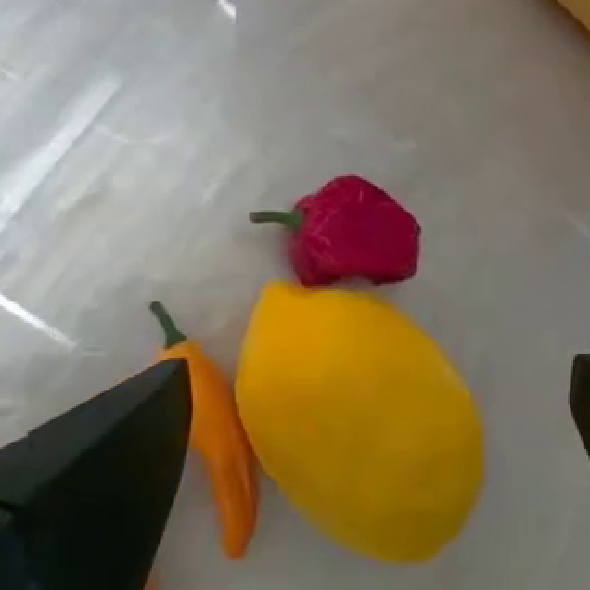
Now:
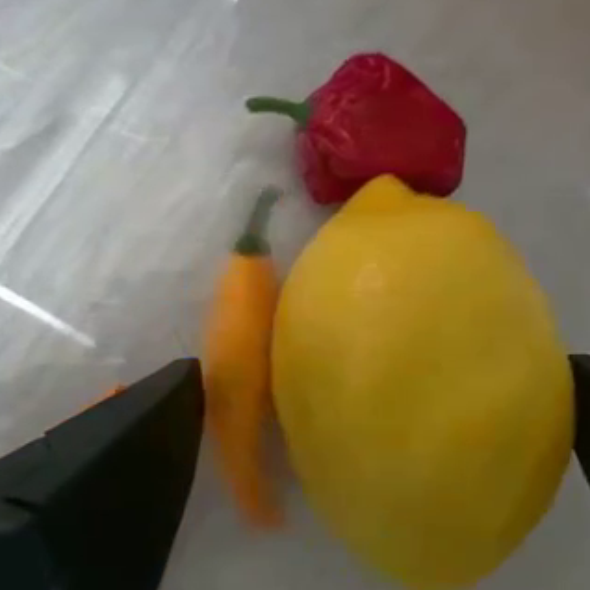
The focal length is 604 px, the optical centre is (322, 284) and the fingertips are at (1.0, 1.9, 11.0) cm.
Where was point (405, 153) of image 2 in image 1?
[373, 255]
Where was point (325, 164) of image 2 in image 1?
[313, 264]
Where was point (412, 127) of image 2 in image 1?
[379, 234]
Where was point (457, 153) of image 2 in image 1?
[414, 247]
